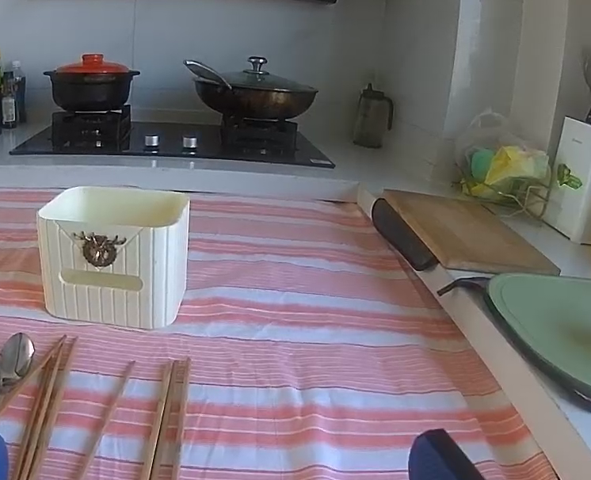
[INFO] the point at (155,333) distance to camera: 52.4 cm.
[INFO] the point at (386,46) to the point at (333,469) straight line: 137.8 cm.
[INFO] straight-line distance the point at (155,333) to the point at (556,274): 59.8 cm.
[INFO] spatial distance the point at (411,166) to the point at (569,321): 80.1 cm.
[INFO] the point at (411,166) distance from lens: 129.0 cm.
[INFO] farther object (the point at (556,274) | the point at (333,469)): The point at (556,274).
[INFO] measured depth of the point at (569,321): 54.5 cm.
[INFO] the point at (386,46) depth value: 145.9 cm.
